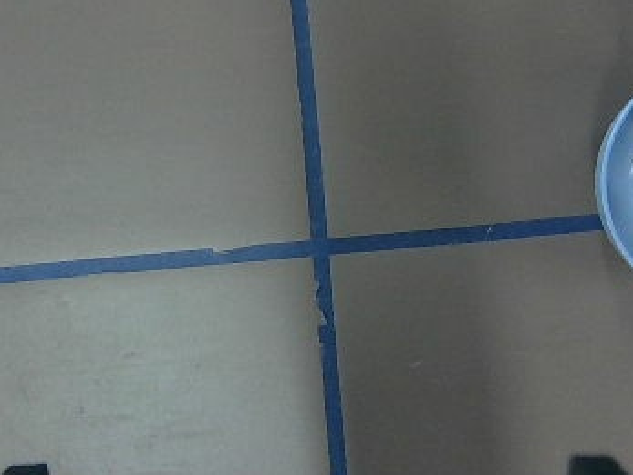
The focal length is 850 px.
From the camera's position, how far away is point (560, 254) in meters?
0.52

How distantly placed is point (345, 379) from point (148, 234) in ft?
0.48

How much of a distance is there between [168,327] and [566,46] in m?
0.29

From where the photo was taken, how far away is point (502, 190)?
0.51 metres

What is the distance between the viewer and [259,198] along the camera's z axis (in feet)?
1.66

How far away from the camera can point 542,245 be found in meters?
0.52

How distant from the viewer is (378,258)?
1.680ft

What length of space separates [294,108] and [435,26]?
3.79 inches

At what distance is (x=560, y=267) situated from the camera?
51.8 cm

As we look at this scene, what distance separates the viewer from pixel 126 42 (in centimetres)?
49.3

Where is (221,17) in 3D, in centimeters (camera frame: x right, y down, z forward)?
(-5.6, -13.1, 49.5)

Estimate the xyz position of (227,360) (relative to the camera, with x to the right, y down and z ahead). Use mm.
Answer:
(-54, 74, 512)

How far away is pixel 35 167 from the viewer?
1.627 feet

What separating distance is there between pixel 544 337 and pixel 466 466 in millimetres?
90

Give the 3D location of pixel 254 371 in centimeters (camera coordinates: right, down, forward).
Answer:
(-3.8, 8.0, 51.3)

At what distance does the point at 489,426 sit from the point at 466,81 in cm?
20.5

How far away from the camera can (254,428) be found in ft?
1.69

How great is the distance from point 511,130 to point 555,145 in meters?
0.03
